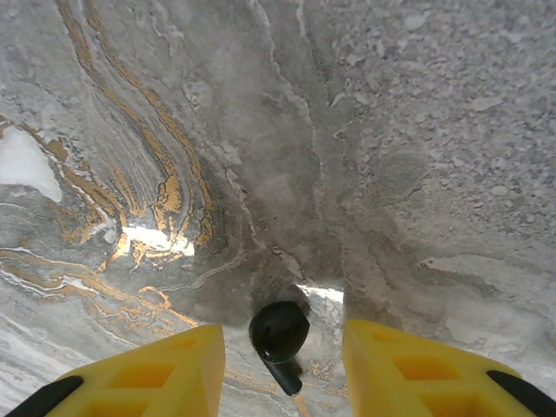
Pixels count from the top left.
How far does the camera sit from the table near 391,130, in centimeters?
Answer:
8 cm.
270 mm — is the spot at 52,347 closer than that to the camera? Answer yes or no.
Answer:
Yes.
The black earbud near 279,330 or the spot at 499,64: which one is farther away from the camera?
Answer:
The black earbud near 279,330.
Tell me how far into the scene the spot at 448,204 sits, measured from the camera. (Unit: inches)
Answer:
3 in.
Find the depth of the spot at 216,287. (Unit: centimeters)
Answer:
10 cm.
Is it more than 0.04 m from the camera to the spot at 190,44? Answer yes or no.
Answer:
Yes.
